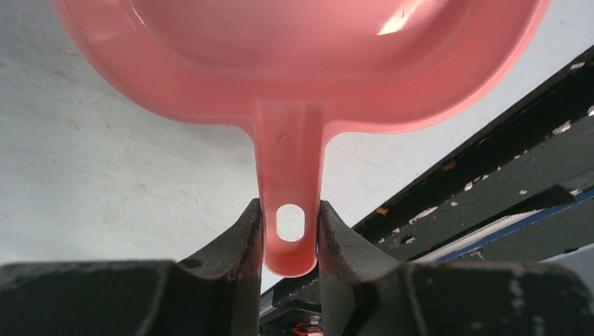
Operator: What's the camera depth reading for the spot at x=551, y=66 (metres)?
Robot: 0.124 m
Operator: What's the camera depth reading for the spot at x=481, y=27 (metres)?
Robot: 0.101 m
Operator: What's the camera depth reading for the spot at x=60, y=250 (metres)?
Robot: 0.297 m
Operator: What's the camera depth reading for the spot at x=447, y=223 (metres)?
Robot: 0.211 m
